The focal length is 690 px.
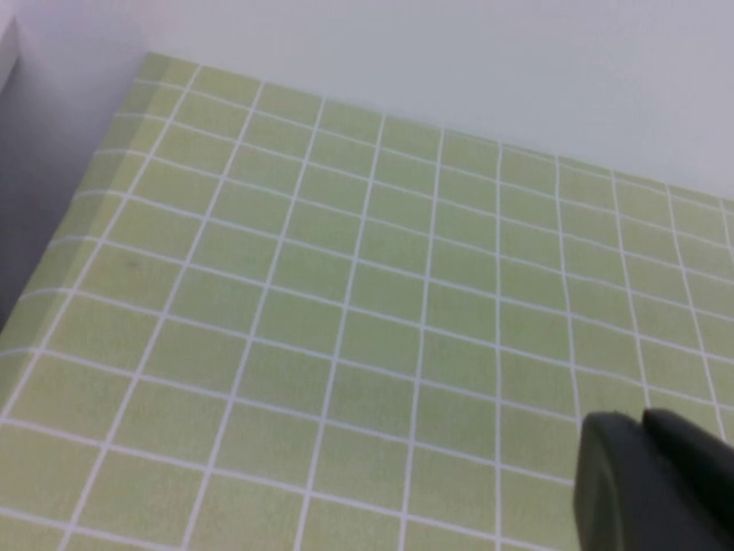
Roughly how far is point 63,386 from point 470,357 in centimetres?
26.3

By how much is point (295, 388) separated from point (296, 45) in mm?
338

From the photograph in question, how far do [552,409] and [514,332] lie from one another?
66mm

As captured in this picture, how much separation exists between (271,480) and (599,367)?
0.862ft

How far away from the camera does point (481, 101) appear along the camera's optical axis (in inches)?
25.62

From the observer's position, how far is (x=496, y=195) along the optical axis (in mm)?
625

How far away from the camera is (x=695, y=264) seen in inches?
24.91

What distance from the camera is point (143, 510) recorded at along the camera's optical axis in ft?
1.187

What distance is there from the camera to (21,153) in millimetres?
740

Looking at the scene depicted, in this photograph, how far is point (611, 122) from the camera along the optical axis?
65.7cm

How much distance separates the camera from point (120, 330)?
0.433 m

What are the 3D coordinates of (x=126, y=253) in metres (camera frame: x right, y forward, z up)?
(-0.161, 0.476, 0.026)

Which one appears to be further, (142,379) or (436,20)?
(436,20)

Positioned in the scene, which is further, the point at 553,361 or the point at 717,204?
the point at 717,204

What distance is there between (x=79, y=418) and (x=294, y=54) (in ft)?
1.266

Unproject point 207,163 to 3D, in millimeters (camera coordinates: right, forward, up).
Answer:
(-125, 557, 102)

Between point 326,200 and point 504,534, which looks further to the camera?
point 326,200

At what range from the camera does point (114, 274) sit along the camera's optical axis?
460 mm

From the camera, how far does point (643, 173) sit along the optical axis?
2.296 feet

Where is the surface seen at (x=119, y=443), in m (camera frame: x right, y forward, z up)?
(-0.133, 0.382, -0.083)

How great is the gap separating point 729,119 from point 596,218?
15.5 cm
